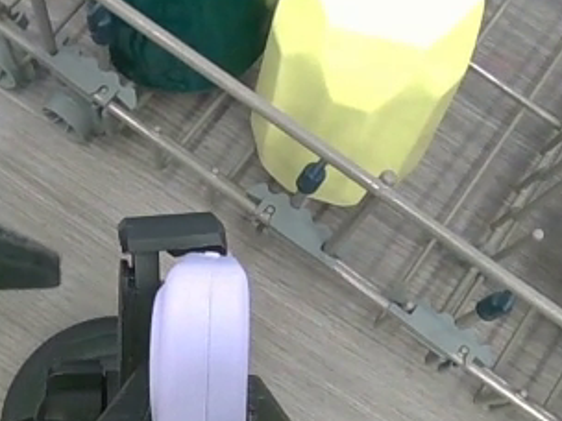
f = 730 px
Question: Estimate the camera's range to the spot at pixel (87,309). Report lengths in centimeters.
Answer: The camera is 35.6 cm from the spot at pixel (87,309).

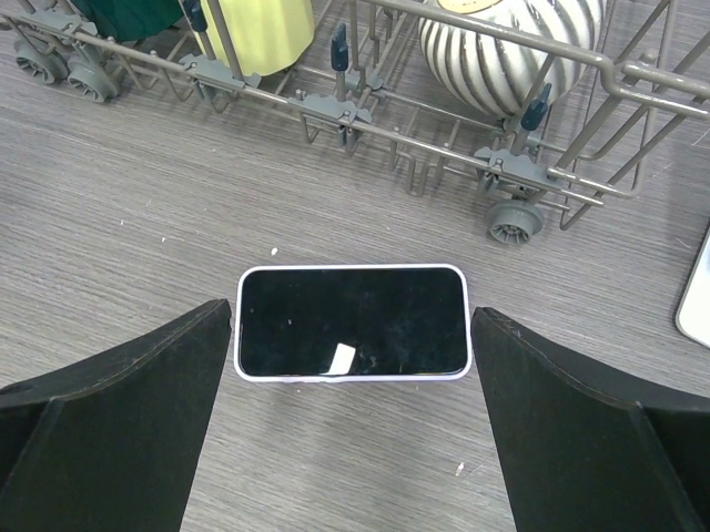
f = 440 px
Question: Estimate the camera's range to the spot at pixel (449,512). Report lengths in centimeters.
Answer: The camera is 25.7 cm from the spot at pixel (449,512).

